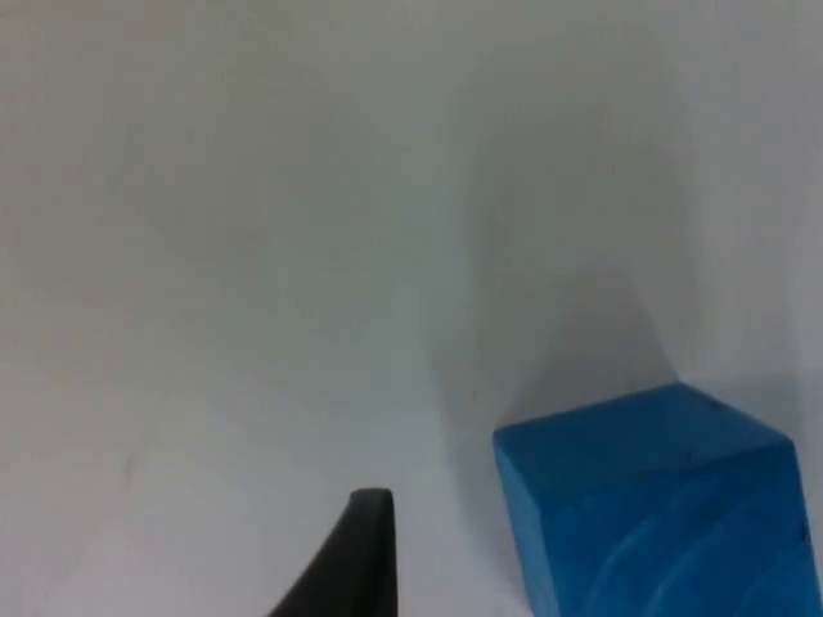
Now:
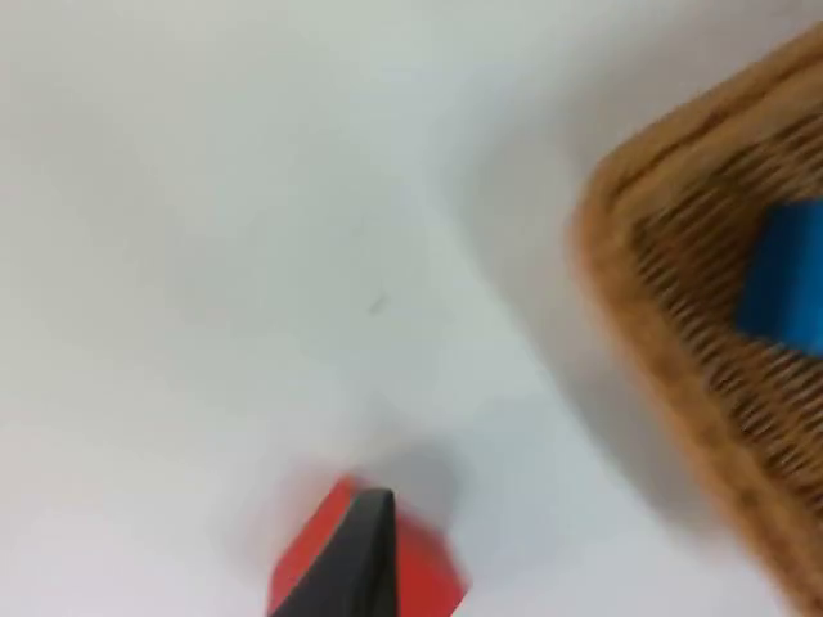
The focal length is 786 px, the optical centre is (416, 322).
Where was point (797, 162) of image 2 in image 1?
out of view
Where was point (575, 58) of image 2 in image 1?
out of view
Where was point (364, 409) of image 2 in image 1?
out of view
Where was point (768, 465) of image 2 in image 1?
out of view
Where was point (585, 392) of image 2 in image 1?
out of view
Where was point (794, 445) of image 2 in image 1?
out of view
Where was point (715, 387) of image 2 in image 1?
out of view
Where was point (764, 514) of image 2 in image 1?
out of view
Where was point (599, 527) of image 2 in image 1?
out of view
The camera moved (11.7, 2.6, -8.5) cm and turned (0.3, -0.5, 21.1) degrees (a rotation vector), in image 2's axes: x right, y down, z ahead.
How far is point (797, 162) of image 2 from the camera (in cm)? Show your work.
Same point in image 1: out of view, so can't triangulate
Estimated depth ≈ 29.0 cm
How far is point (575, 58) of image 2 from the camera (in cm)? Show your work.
Same point in image 1: out of view, so can't triangulate
Estimated depth ≈ 29.4 cm
